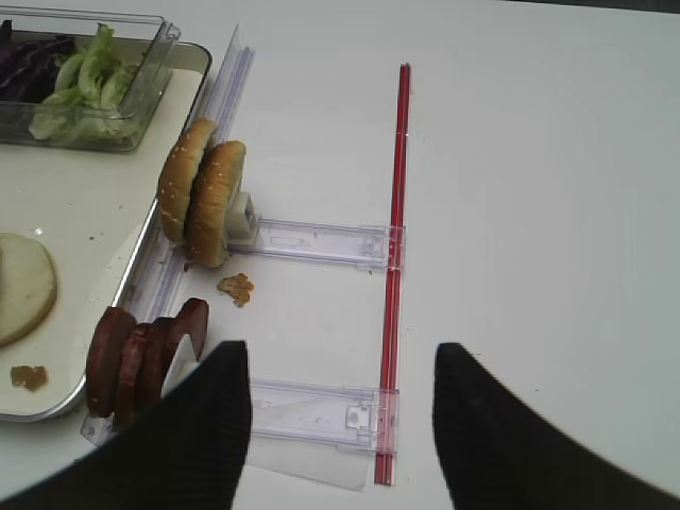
From the surface at x=124, y=113 to the surface at x=512, y=148 it is 333 mm.
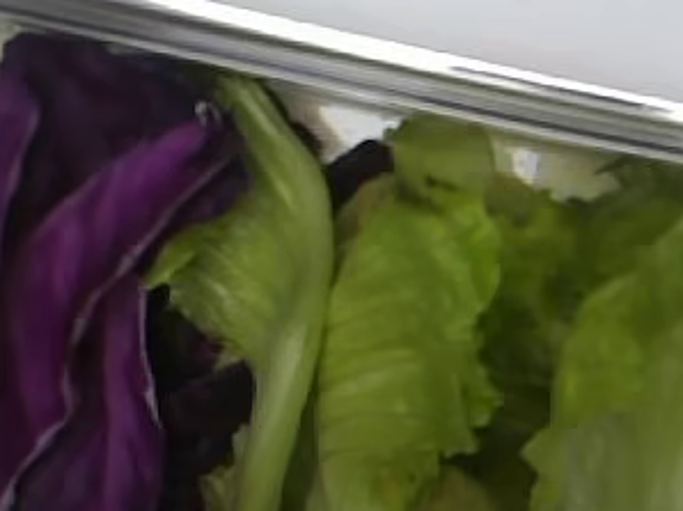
From the surface at x=177, y=409 to the surface at x=672, y=347 it is 86 mm.
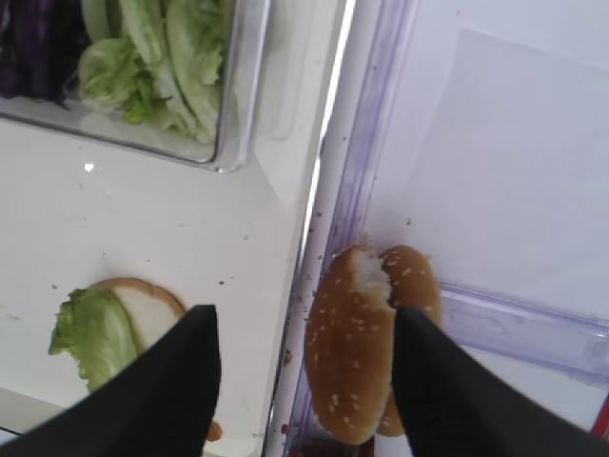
From the surface at x=96, y=288 to the surface at x=340, y=221 it is 156 mm.
